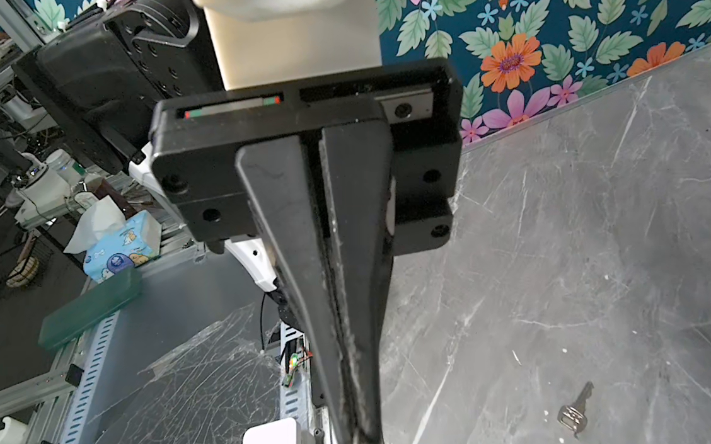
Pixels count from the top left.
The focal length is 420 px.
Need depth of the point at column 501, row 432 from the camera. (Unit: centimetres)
The camera is 44.1 centimetres from the point at column 501, row 432.
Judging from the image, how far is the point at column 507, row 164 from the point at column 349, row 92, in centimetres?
Around 59.3 centimetres.
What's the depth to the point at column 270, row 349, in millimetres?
Looks like 612 millimetres.
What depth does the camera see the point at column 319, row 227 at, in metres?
Looks like 0.117 metres.
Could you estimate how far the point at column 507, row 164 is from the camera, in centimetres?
About 68.1 centimetres from the camera.
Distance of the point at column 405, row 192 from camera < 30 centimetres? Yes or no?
Yes.
